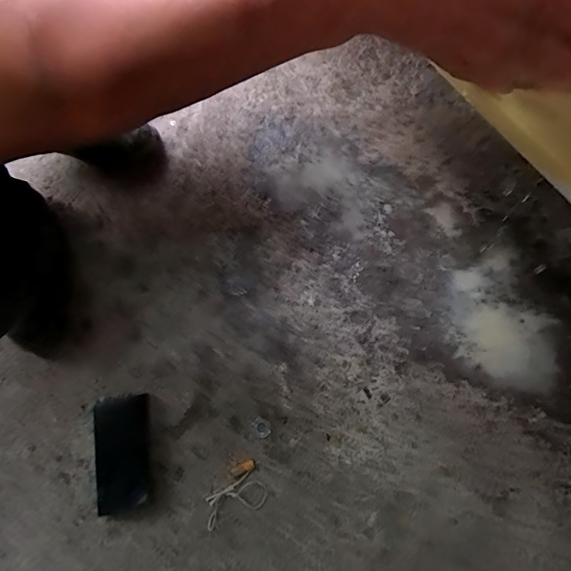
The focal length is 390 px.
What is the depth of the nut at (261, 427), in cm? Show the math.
Opposite edges: (256, 418), (267, 437)
True size: about 2.9 cm
Size in the image = sqrt((267 - 256)^2 + (437 - 418)^2) = 22 px
Distance from the camera = focal length * true size / size in the image = 390 * 2.9 / 22 = 51.4 cm
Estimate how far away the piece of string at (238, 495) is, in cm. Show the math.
Opposite edges: (206, 523), (266, 487)
True size: about 8.5 cm
Size in the image = sqrt((266 - 206)^2 + (523 - 487)^2) = 70 px
Distance from the camera = focal length * true size / size in the image = 390 * 8.5 / 70 = 47.4 cm
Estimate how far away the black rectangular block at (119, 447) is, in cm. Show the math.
Opposite edges: (120, 396), (124, 513)
True size: about 14.9 cm
Size in the image = sqrt((124 - 120)^2 + (513 - 396)^2) = 117 px
Distance from the camera = focal length * true size / size in the image = 390 * 14.9 / 117 = 49.7 cm
